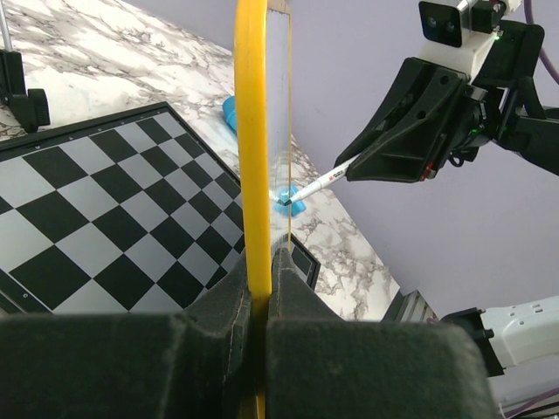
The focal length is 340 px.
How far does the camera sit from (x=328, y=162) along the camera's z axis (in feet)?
2.759

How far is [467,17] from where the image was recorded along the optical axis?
27.4 cm

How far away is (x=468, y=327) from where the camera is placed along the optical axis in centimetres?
46.1

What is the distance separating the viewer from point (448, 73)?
27.9cm

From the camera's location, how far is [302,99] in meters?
0.851

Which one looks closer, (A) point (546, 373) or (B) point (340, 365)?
(B) point (340, 365)

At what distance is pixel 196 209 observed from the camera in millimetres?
373

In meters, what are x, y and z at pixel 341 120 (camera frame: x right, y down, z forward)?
(0.143, -0.222, 0.811)

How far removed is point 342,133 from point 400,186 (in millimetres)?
183

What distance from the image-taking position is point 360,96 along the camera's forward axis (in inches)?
30.84

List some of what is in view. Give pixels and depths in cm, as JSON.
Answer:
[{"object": "marker", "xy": [316, 183], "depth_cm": 28.4}]

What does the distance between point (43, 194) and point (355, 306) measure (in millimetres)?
457

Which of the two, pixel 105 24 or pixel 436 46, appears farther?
pixel 105 24

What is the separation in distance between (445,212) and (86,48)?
27.77 inches

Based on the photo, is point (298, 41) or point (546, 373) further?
point (298, 41)

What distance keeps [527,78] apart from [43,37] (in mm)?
528

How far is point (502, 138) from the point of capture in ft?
1.159

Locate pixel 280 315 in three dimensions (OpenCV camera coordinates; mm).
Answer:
(0, 23, 76)
